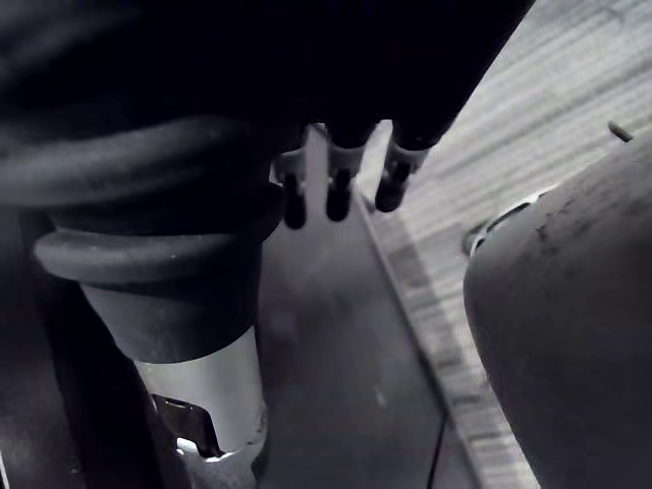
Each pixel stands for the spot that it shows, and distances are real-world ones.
How far is the spot at pixel (486, 65) located from the spot at pixel (197, 310)?

Around 9.1 centimetres.

Which is at less depth: the spot at pixel (611, 191) or the spot at pixel (197, 310)?

The spot at pixel (197, 310).

how far is the spot at pixel (566, 470) from the spot at pixel (611, 191) in real life

Around 10.1 centimetres.

